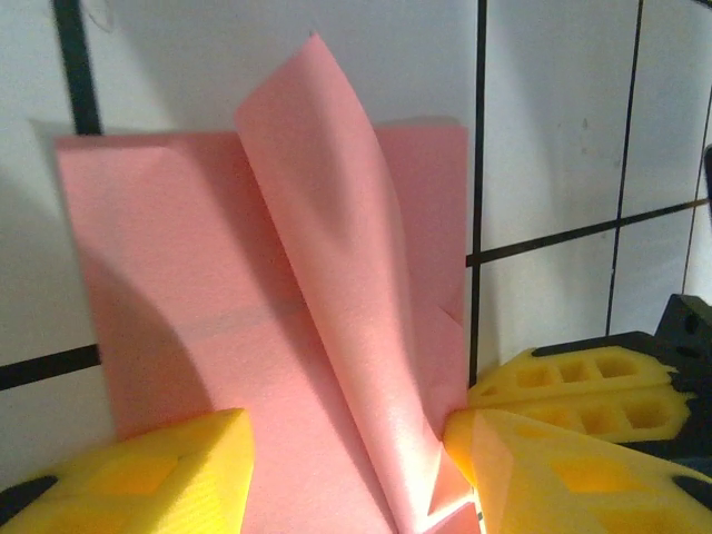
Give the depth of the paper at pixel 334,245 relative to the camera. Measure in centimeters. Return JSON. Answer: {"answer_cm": 8.9}
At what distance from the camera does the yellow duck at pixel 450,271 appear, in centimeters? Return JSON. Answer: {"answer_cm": null}
